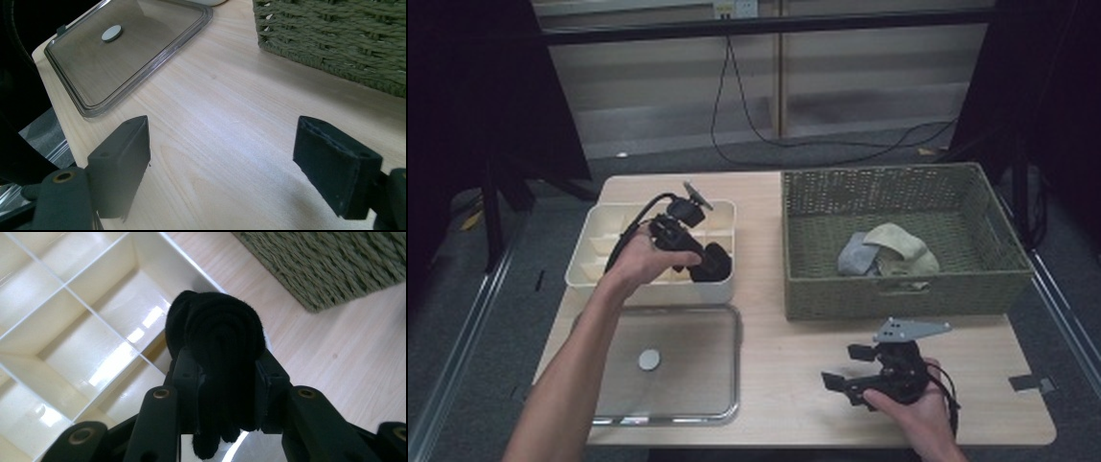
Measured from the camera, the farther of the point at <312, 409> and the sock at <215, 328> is the sock at <215, 328>.
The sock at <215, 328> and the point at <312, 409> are 4.5 cm apart.
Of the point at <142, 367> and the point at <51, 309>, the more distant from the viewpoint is the point at <142, 367>.
